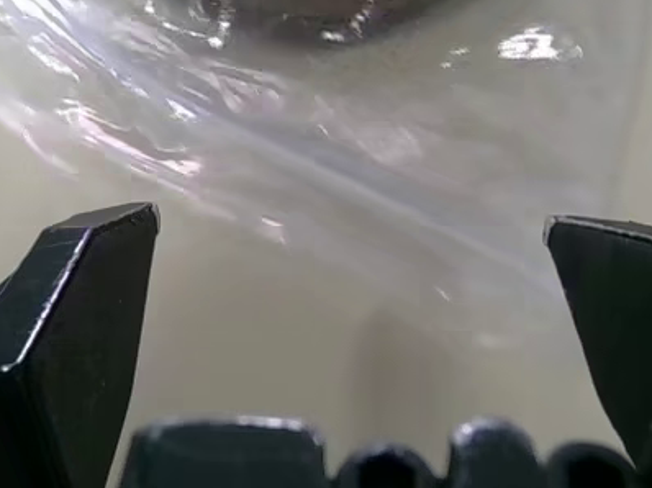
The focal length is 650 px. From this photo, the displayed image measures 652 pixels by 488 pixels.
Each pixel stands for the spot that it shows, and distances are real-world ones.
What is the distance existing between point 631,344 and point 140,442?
0.200 feet

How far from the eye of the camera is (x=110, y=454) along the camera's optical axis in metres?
0.077

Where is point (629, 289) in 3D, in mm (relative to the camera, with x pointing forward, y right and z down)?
(82, 38, 6)

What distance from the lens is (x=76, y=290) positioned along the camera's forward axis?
68 mm

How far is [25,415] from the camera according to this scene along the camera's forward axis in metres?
0.059

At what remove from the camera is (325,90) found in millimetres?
171

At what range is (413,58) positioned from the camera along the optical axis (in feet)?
0.570

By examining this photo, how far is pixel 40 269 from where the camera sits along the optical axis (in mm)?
69

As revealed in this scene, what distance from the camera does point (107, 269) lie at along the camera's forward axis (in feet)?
0.256

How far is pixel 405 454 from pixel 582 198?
102 millimetres

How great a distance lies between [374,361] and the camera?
0.418 ft

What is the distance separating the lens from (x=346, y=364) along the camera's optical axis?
0.416 feet

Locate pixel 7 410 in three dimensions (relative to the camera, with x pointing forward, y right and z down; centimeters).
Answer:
(5.8, -2.9, 1.5)

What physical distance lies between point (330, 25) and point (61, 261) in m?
0.133

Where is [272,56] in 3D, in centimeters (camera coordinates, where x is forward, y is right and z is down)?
(17.9, -1.5, -5.3)
